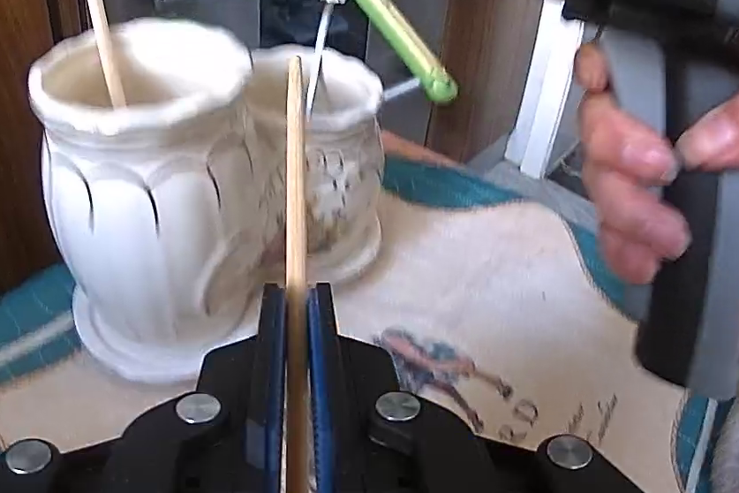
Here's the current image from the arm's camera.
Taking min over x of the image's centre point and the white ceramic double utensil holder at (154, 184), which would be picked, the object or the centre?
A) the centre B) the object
B
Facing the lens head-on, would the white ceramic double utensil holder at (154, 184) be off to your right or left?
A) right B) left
A
